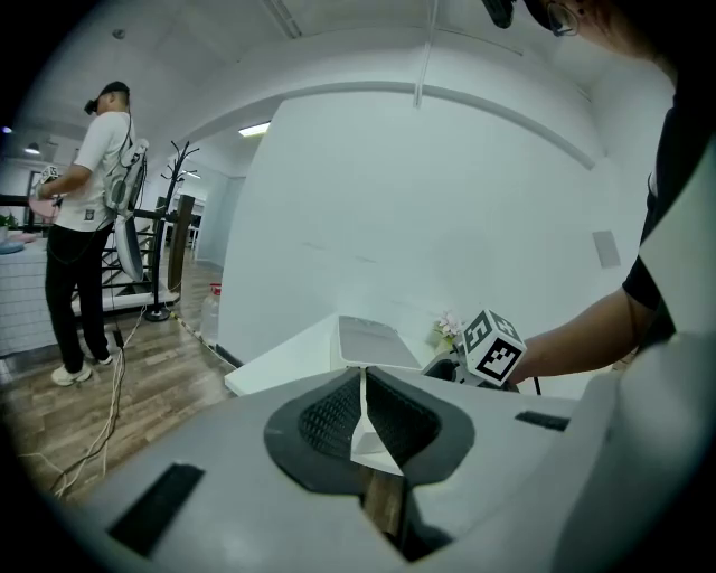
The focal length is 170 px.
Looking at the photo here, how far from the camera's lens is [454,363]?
26.4 centimetres

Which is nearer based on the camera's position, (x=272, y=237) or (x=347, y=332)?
(x=347, y=332)

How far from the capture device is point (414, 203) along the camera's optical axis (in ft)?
2.412

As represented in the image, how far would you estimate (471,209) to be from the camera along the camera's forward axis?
67.2cm

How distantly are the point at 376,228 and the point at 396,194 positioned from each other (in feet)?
0.655

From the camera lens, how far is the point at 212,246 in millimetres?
3710

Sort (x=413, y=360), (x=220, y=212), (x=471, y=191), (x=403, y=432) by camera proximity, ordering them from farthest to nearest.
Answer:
1. (x=220, y=212)
2. (x=471, y=191)
3. (x=413, y=360)
4. (x=403, y=432)

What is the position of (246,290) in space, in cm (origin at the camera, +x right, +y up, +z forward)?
(-75.8, -3.6, 101.5)

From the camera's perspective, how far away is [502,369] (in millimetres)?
175

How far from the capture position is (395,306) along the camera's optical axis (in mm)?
788

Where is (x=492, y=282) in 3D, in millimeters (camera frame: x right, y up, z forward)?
(624, 11, 671)

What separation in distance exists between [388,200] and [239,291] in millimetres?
1106

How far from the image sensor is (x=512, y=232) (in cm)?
62.7

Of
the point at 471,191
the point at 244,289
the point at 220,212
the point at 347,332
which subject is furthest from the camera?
the point at 220,212

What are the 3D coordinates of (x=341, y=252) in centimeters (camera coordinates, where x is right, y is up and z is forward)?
(-8.8, 16.4, 83.6)

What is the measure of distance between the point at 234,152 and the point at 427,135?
4549 mm

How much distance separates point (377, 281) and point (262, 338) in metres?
0.848

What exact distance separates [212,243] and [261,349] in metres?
4.585

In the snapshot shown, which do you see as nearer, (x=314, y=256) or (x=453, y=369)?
(x=453, y=369)

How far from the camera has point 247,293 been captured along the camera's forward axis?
1014mm

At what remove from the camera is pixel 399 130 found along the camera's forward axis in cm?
71.3

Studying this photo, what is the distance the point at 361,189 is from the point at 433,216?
14.87 inches

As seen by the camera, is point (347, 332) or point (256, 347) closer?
point (347, 332)
